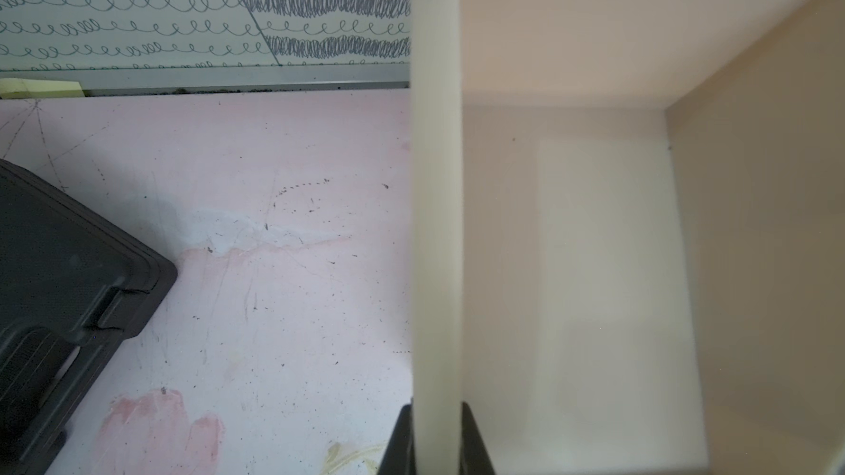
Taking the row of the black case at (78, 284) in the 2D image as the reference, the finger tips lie below it.
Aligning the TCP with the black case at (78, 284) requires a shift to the left.
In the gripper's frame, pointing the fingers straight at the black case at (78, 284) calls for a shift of 271 millimetres to the left and 48 millimetres down.
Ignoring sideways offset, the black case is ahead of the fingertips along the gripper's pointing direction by 141 millimetres.
